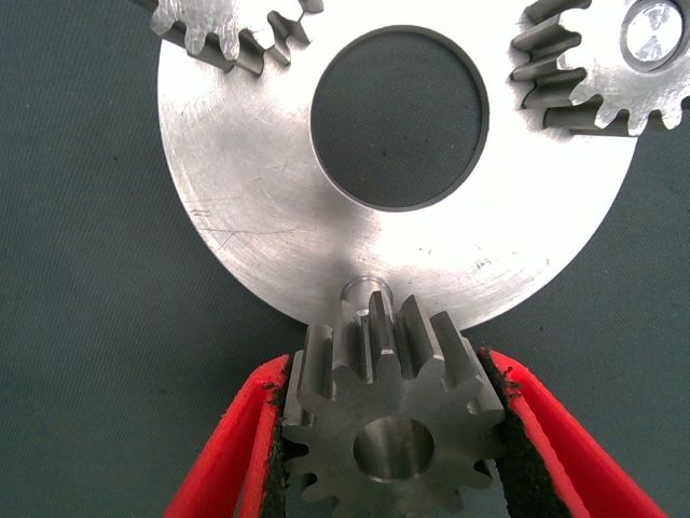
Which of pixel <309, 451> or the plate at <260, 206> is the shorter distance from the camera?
Pixel <309, 451> is nearer.
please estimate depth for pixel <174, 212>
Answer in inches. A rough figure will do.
It's 5 in away.
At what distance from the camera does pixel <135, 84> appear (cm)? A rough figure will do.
It's about 12 cm away.
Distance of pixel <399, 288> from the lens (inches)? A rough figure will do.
5 in or so.
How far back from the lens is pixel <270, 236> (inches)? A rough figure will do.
It's roughly 5 in from the lens.
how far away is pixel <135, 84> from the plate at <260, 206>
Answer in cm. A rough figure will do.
It's about 5 cm.
